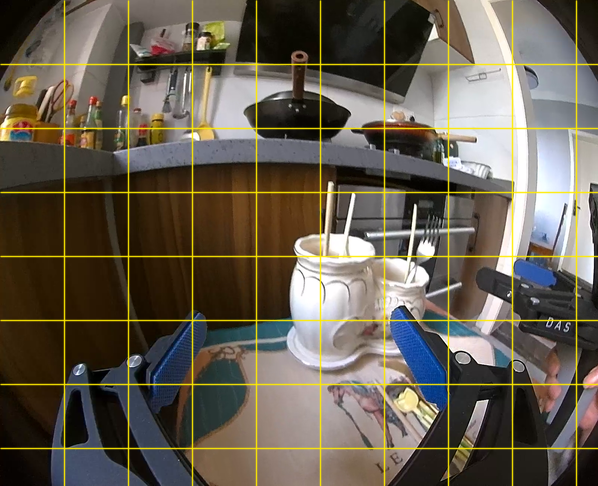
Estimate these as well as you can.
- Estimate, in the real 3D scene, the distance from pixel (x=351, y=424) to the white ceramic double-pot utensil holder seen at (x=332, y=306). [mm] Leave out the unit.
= 130
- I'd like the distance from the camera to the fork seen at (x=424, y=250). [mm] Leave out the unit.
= 269
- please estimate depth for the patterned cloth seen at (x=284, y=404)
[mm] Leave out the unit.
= 205
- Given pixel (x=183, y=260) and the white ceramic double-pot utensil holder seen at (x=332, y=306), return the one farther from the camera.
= pixel (x=183, y=260)
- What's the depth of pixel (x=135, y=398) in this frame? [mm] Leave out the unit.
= 44
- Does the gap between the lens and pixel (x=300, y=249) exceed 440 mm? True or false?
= False.
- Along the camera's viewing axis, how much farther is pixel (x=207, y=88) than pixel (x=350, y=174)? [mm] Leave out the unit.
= 175
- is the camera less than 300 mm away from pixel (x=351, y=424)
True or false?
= True.
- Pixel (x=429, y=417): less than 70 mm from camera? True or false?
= False.
